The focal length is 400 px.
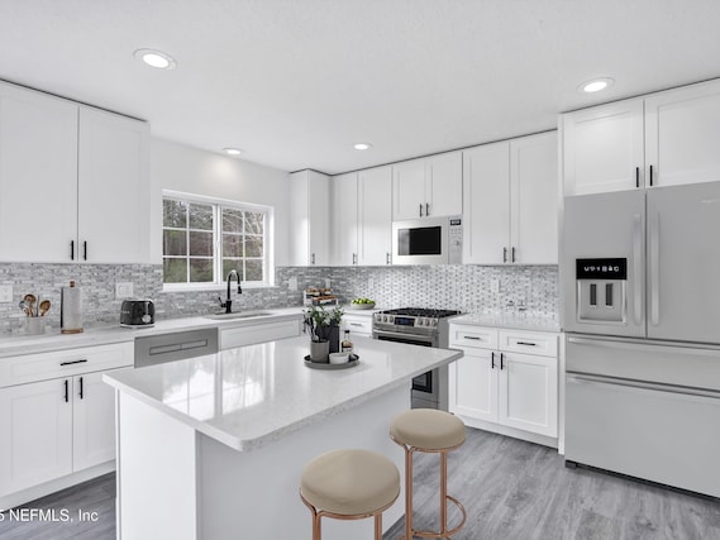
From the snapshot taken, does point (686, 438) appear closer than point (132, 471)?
No

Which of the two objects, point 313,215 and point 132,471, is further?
point 313,215

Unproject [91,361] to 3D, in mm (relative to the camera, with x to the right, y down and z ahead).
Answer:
(-1686, 573, 2520)

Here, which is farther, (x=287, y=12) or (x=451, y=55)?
(x=451, y=55)

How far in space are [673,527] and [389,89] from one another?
9.52ft

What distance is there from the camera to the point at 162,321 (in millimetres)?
3285

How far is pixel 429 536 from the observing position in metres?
1.92

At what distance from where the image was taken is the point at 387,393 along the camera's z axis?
78.1 inches

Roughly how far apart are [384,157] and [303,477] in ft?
10.8

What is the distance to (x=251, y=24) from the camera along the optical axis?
184cm

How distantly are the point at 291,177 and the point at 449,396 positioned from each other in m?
2.92

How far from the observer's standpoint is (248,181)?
13.7ft

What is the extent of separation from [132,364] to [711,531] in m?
3.48

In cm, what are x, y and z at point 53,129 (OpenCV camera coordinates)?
(-196, -90, 257)

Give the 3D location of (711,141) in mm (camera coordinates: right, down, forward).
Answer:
(2095, -769, 2356)

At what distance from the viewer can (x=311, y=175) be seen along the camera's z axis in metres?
4.48

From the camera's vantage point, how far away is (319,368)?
1.81m

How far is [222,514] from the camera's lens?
4.34 ft

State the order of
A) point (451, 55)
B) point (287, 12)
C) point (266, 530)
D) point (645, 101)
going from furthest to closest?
1. point (645, 101)
2. point (451, 55)
3. point (287, 12)
4. point (266, 530)

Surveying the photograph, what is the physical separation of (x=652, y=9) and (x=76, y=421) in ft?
12.3

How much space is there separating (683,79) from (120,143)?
12.1 feet

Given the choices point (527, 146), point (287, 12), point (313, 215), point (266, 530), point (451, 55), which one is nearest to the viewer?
point (266, 530)

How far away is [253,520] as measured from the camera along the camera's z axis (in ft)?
4.59
